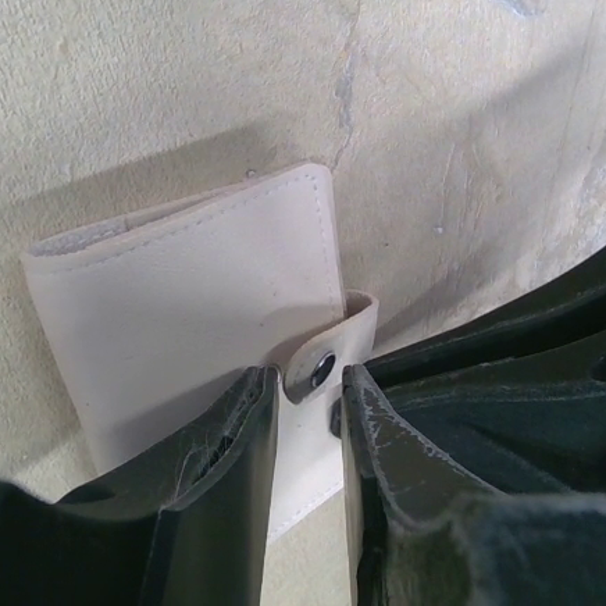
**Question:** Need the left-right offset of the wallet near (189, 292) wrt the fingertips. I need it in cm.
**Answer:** 2.6 centimetres to the left

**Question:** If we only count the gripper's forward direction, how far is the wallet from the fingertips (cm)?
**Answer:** 0.6 centimetres

